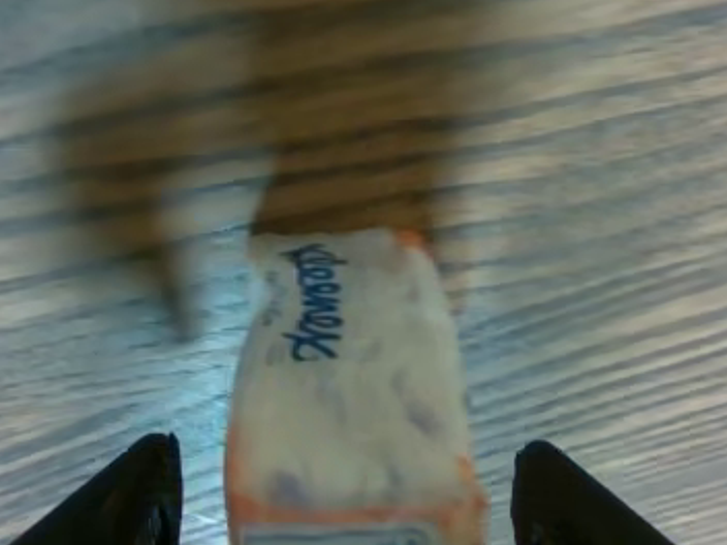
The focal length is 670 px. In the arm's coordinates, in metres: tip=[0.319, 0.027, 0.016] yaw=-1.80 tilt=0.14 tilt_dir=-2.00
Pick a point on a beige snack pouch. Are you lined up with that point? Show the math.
Beige snack pouch: pixel (356, 504)
Spot straight below the gripper: (334, 368)
Gap right in the picture: about -0.001 m
Gap up in the picture: about 0.014 m, after correcting for the viewing angle (in raw pixels, the point is below the landing spot)
Picture right, in the arm's axes = (cos(yaw), sin(yaw)) = (cos(-1.80), sin(-1.80)) = (-0.227, -0.974)
Picture up, in the arm's axes = (-sin(yaw), cos(yaw)) = (0.974, -0.227)
Move = gap right * picture right + gap up * picture up = -0.001 * (-0.227, -0.974) + 0.014 * (0.974, -0.227) = (0.014, -0.002) m
Goal = tip + move = (0.319, 0.027) + (0.014, -0.002) = (0.333, 0.025) m
Length of the move = sqrt(0.014^2 + (-0.002)^2) = 0.014 m
Lined up (within 0.02 m)? 0.014 < 0.02, so yes
